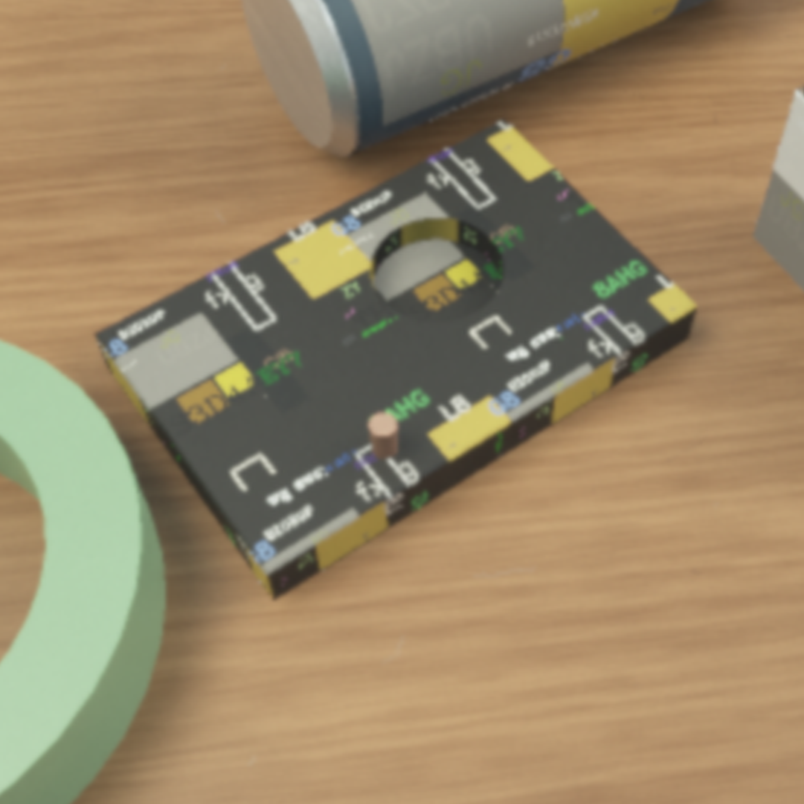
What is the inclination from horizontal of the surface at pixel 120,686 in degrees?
90

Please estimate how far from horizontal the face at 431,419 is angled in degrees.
0

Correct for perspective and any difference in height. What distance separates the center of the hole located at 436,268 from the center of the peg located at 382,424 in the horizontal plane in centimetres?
4.8

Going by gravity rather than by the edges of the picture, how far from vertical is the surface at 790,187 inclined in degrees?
0

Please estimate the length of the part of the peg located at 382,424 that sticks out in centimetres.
0.9

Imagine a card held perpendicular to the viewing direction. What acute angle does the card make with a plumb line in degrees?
57

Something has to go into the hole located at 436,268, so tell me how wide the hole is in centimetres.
3.0

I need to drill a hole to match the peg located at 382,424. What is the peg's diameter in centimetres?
0.5

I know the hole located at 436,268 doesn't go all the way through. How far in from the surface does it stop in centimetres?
0.8

